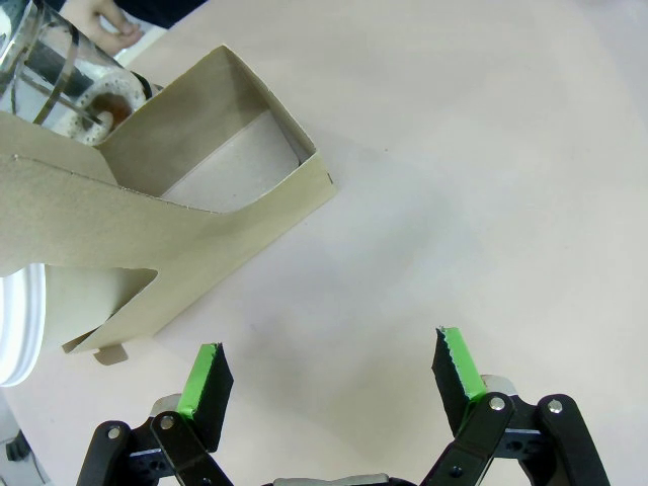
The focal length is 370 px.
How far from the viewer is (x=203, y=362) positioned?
120 millimetres

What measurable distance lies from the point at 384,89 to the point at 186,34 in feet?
0.607

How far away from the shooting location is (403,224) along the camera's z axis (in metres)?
0.237

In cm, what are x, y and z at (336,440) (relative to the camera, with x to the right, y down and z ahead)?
(0.9, 13.5, 23.3)

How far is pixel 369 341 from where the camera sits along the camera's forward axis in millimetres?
235

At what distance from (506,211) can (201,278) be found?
20.6 cm

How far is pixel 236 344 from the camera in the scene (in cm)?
24.8

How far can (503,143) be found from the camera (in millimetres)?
230

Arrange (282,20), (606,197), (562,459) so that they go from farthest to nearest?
(282,20), (606,197), (562,459)

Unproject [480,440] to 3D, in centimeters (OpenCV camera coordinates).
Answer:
(3.8, 4.6, 7.5)

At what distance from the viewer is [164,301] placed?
21.5cm

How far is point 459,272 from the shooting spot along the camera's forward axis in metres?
0.230

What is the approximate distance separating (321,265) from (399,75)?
149mm

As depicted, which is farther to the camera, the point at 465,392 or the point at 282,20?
the point at 282,20

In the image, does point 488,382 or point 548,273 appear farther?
point 548,273

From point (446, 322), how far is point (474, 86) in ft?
0.558

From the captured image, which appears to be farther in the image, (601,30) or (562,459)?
(601,30)

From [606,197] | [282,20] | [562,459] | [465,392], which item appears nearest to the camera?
[562,459]

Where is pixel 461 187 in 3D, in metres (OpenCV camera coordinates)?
(0.092, -0.041, 0.233)

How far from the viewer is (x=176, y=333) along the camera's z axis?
0.255 m

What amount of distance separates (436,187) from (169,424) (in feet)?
0.687

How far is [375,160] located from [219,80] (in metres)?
0.115

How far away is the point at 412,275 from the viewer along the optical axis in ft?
0.769
